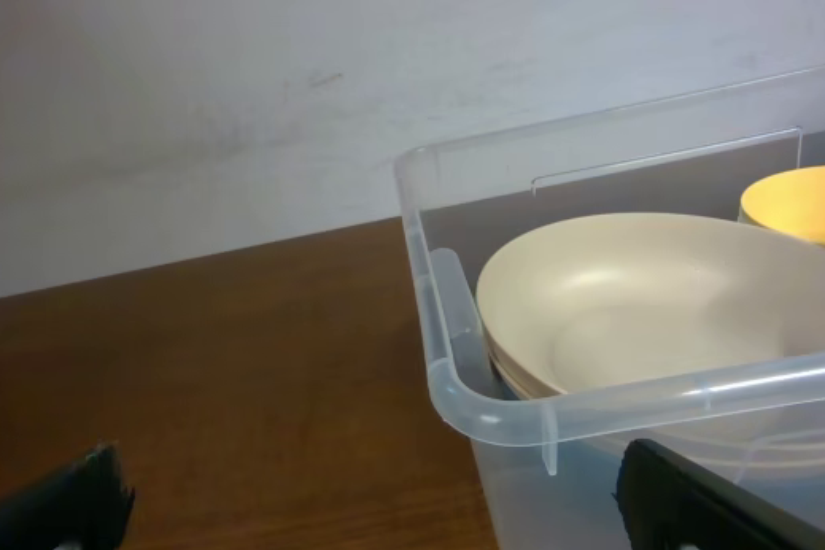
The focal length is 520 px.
From the hand's current position, the yellow bowl at (819, 204) is to the right.
Ignoring sideways offset, the yellow bowl at (819, 204) is ahead of the fingertips along the tool axis by 0.286 metres.
